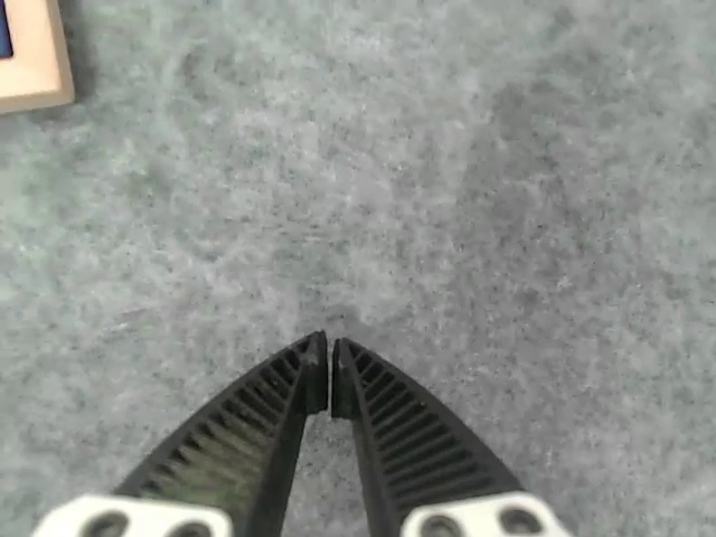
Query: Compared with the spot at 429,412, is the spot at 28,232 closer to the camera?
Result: no
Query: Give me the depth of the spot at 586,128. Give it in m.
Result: 0.153 meters
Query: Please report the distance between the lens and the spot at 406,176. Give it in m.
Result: 0.144 meters
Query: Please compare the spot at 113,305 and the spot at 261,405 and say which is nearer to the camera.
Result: the spot at 261,405
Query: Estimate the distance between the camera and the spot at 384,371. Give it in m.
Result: 0.112 meters
